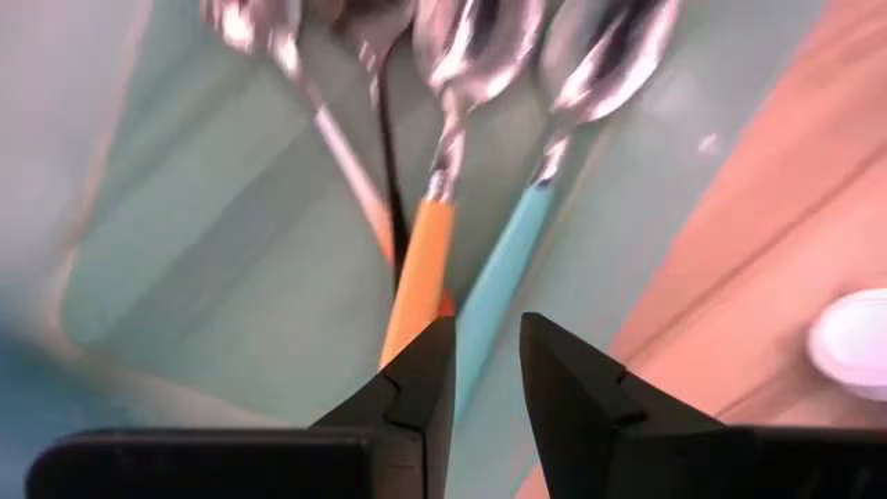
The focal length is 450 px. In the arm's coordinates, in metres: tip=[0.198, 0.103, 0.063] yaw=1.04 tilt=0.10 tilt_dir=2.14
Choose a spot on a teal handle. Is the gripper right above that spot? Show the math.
Teal handle: pixel (512, 240)
Going straight down, the gripper lands at: (463, 253)
Gap right in the image ≈ 0.018 m
Gap up in the image ≈ 0.007 m
Image right, in the arm's axes = (cos(yaw), sin(yaw)) = (cos(1.04), sin(1.04)) = (0.506, 0.862)
Image up, in the arm's axes = (-sin(yaw), cos(yaw)) = (-0.862, 0.506)
Move = gap right * image right + gap up * image up = 0.018 * (0.506, 0.862) + 0.007 * (-0.862, 0.506) = (0.003, 0.019) m
New position = tip + move = (0.198, 0.103) + (0.003, 0.019) = (0.201, 0.122) m
Distance to move = sqrt(0.003^2 + 0.019^2) = 0.019 m
Lined up (within 0.02 m)? 0.019 < 0.02, so yes
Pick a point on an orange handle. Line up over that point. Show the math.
Orange handle: pixel (423, 257)
Going straight down, the gripper lands at: (463, 253)
Gap right in the image ≈ -0.017 m
Gap up in the image ≈ 0.003 m
Image right, in the arm's axes = (cos(yaw), sin(yaw)) = (cos(1.04), sin(1.04)) = (0.506, 0.862)
Image up, in the arm's axes = (-sin(yaw), cos(yaw)) = (-0.862, 0.506)
Move = gap right * image right + gap up * image up = -0.017 * (0.506, 0.862) + 0.003 * (-0.862, 0.506) = (-0.011, -0.013) m
New position = tip + move = (0.198, 0.103) + (-0.011, -0.013) = (0.187, 0.090) m
Distance to move = sqrt((-0.011)^2 + (-0.013)^2) = 0.017 m
Lined up before the move (within 0.02 m)? 0.017 < 0.02, so yes
